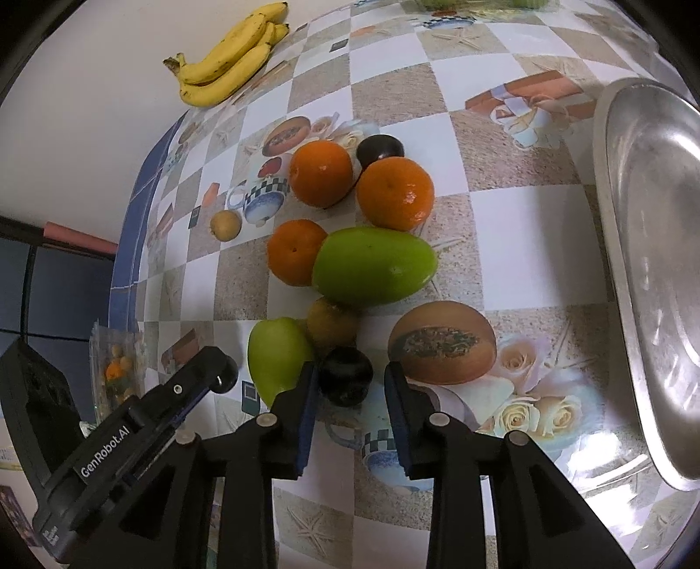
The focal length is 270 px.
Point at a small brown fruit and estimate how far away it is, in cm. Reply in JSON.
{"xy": [332, 321], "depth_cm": 12.5}
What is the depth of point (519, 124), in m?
0.106
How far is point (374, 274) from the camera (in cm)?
10.9
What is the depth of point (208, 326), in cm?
20.9
